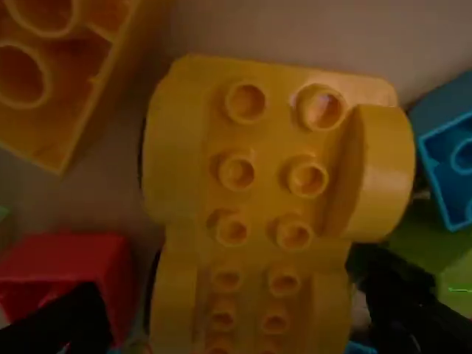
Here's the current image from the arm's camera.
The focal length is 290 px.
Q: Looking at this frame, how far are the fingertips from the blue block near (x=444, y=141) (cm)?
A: 7.0
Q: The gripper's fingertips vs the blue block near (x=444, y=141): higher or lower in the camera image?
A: lower
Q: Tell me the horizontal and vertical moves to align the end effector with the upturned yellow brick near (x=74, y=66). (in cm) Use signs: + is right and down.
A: (-3.6, -6.8)
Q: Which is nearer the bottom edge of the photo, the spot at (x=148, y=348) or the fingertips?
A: the spot at (x=148, y=348)
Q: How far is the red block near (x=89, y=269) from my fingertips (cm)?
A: 4.7
